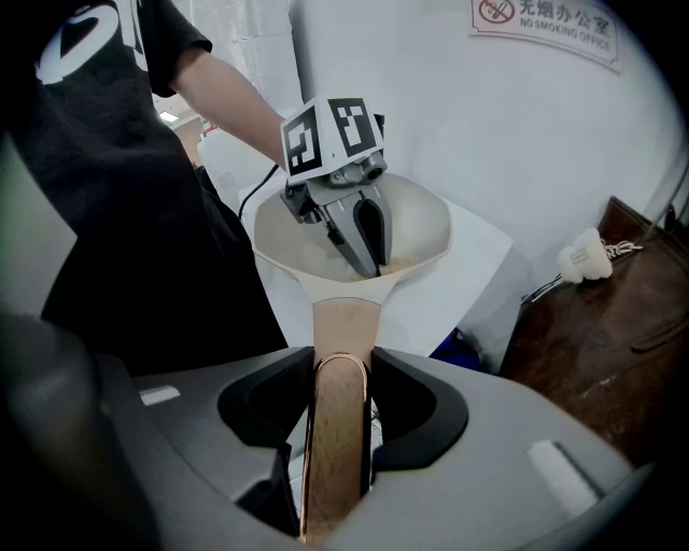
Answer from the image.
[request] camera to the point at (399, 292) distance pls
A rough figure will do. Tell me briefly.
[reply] About 194 mm from the camera.
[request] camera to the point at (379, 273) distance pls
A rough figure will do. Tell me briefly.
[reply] About 190 mm from the camera.
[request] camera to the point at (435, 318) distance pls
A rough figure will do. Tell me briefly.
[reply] About 168 mm from the camera.
